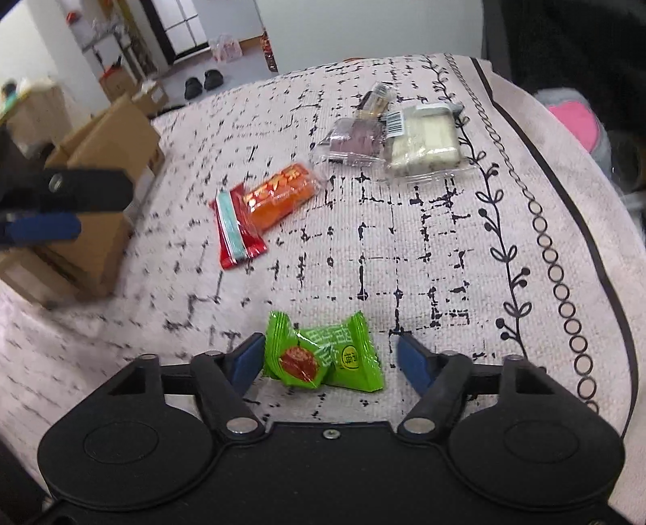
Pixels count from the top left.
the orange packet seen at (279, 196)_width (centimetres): 2.8
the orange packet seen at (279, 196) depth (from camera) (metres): 0.196
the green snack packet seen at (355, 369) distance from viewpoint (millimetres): 131
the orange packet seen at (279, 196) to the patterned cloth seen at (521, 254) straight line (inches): 6.1
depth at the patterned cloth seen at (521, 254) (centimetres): 14.8
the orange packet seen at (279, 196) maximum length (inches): 2.1
